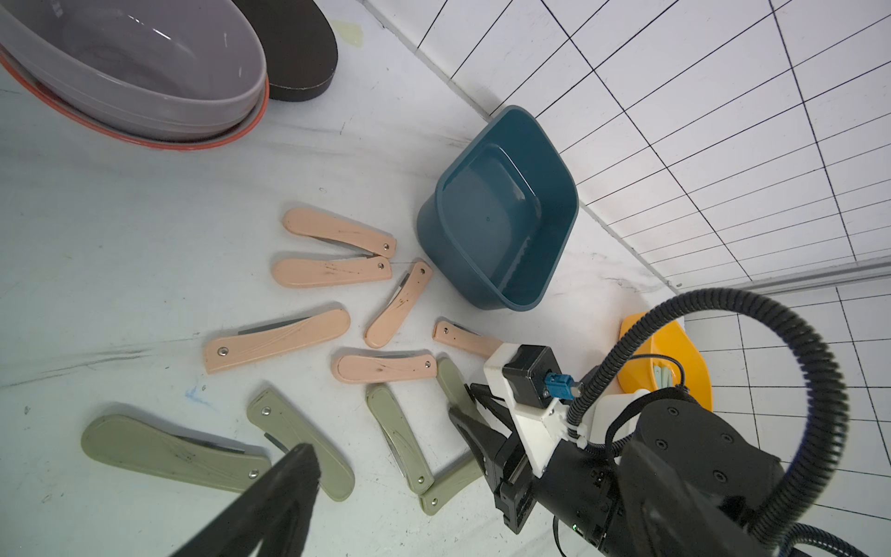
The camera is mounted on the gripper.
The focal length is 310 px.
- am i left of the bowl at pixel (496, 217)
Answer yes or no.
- yes
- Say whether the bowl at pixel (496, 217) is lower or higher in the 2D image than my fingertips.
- higher
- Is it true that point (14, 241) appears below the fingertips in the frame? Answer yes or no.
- no
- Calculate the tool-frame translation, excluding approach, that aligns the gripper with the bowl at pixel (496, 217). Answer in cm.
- right by 4.9 centimetres, down by 3.2 centimetres
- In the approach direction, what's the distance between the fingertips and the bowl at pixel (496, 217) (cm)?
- 35.0 centimetres
